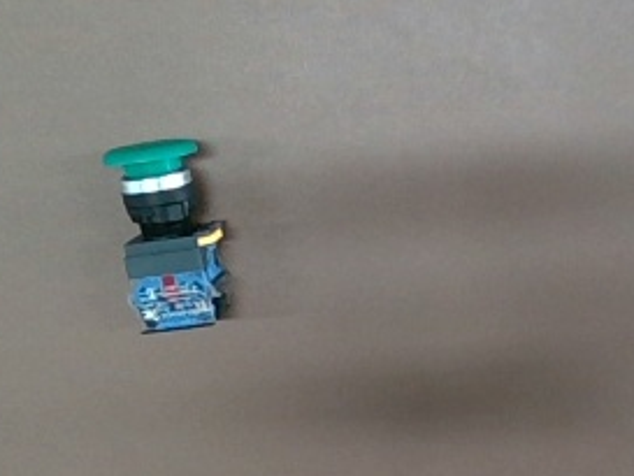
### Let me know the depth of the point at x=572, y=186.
Approximately 38.3 centimeters

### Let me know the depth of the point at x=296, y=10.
Approximately 39.2 centimeters

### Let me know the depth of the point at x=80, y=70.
Approximately 41.2 centimeters

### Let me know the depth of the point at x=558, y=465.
Approximately 40.5 centimeters

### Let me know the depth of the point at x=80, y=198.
Approximately 42.2 centimeters

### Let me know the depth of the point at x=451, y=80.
Approximately 38.5 centimeters

